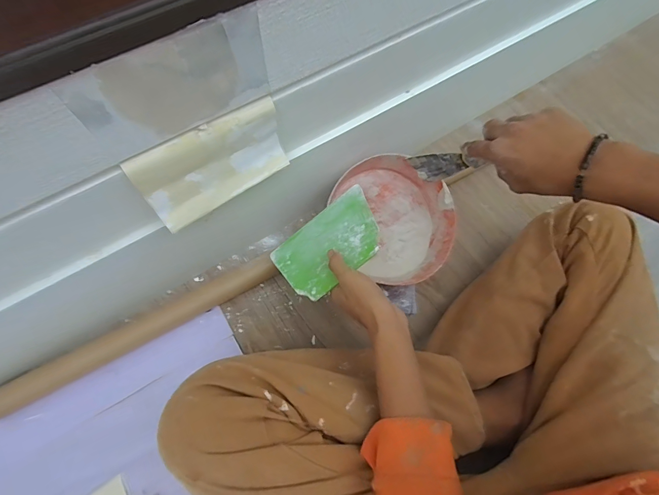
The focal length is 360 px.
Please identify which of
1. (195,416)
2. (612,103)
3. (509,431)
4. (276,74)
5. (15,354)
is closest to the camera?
(195,416)

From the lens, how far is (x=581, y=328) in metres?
0.447

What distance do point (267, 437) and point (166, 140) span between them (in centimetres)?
31.0

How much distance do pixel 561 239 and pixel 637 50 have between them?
70.5 cm

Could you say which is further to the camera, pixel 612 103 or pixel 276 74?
pixel 612 103

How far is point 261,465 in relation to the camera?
13.08 inches

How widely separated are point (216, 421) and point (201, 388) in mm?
33

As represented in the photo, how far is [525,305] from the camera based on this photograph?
0.480 m

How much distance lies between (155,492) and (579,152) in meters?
0.672

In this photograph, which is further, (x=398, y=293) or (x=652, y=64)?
(x=652, y=64)

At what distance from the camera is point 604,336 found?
43.8 cm

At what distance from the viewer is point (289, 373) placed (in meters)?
0.394

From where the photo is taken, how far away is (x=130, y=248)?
1.866 ft

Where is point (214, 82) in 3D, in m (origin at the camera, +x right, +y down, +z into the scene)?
(-0.110, -0.156, 0.337)

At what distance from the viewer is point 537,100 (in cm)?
79.0

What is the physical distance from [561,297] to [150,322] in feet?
2.039

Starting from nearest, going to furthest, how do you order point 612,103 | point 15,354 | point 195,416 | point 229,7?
point 229,7
point 195,416
point 15,354
point 612,103

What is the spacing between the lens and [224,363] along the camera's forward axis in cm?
38.1

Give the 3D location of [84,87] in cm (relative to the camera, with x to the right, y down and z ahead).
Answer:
(-18.9, -12.4, 27.5)

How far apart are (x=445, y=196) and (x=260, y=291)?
0.348 m

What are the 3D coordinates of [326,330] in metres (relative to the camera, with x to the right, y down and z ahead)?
(-0.005, 0.137, 0.583)

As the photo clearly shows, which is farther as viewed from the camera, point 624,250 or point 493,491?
point 624,250

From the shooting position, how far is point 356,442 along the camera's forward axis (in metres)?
0.375
